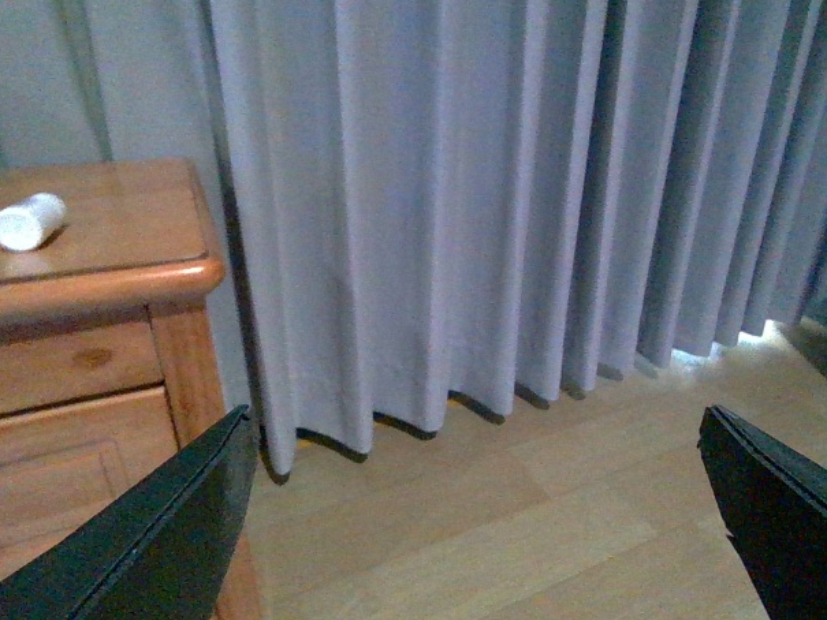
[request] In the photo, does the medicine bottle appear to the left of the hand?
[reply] yep
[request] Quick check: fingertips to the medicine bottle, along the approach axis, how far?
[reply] 10.8 inches
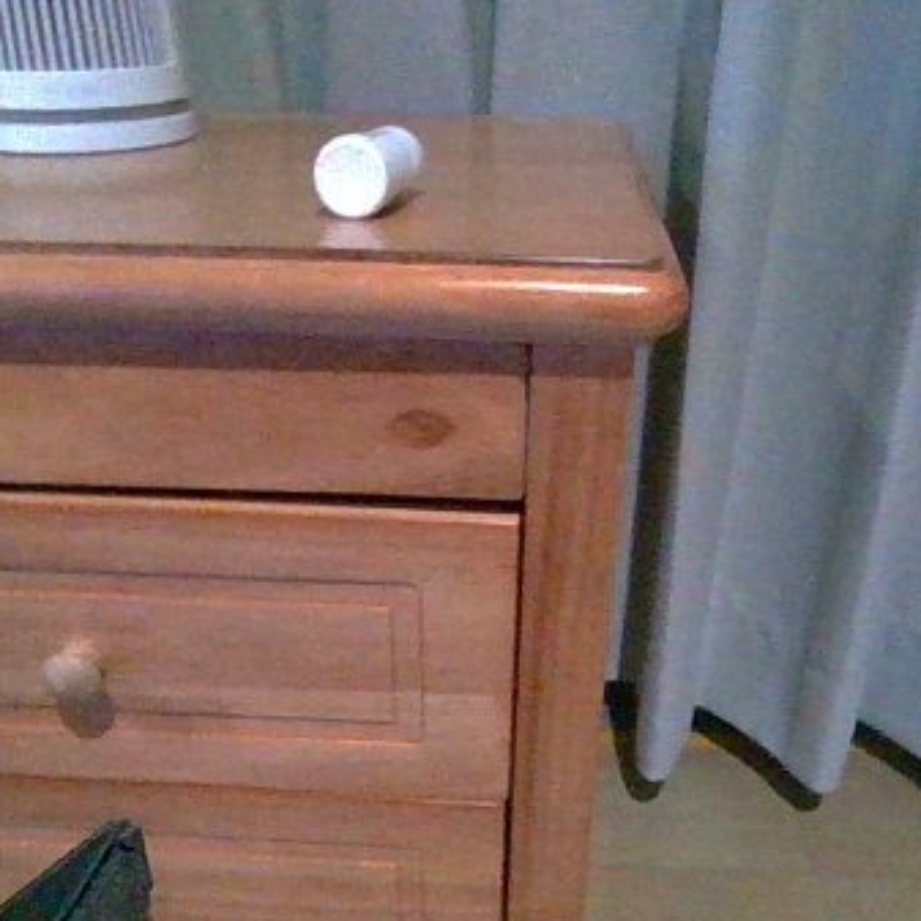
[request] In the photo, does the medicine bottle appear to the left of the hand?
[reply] yep
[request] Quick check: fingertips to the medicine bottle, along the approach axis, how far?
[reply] 14.7 inches
